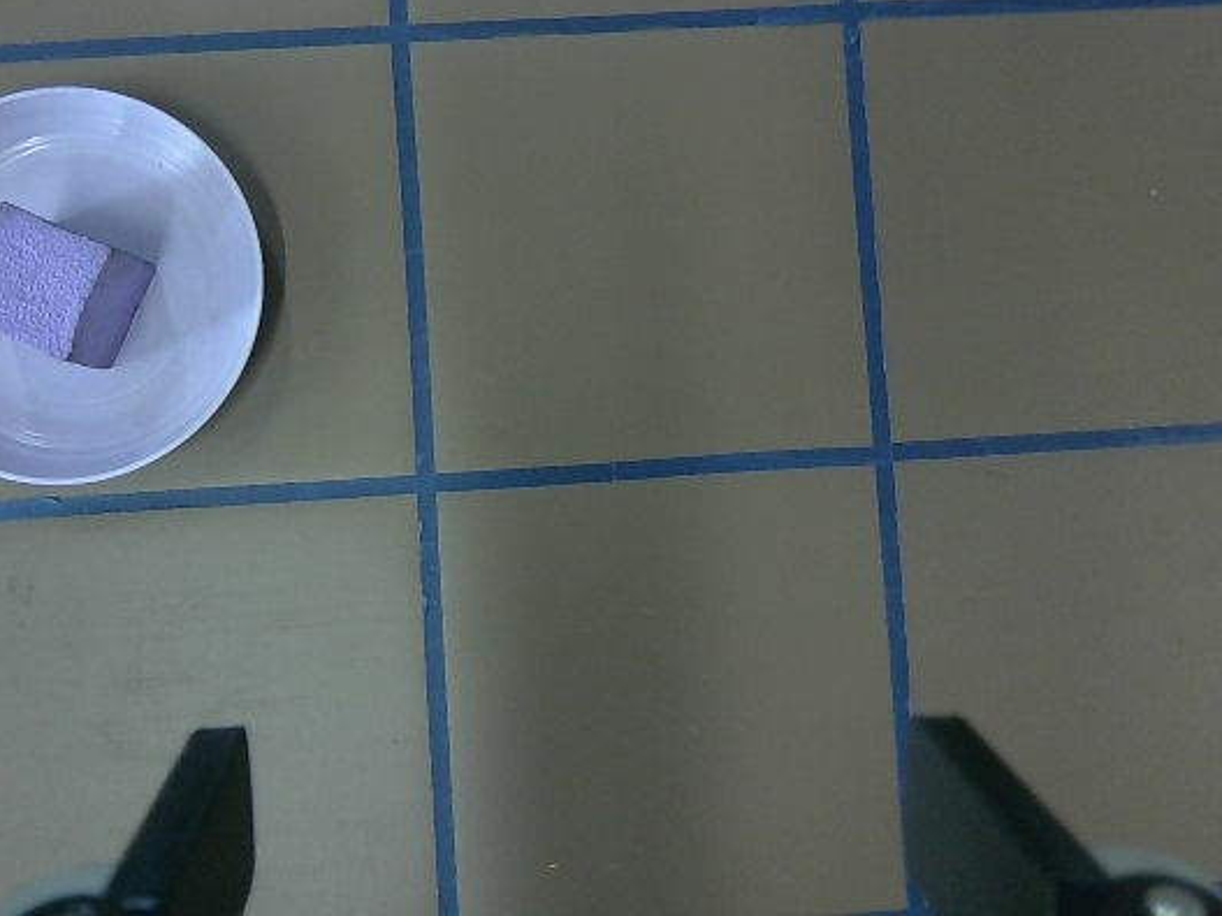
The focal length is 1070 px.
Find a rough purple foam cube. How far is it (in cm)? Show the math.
Position in the image: (49, 288)
Edge pixels: (30, 345), (76, 235)
Size in pixels = sqrt((76 - 30)^2 + (345 - 235)^2) = 119 px
Real size: about 5.3 cm
Depth = focal length * real size / size in pixels = 1070 * 5.3 / 119 = 47.7 cm
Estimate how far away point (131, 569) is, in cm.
54.4
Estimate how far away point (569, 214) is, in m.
0.562
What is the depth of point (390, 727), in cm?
54.2
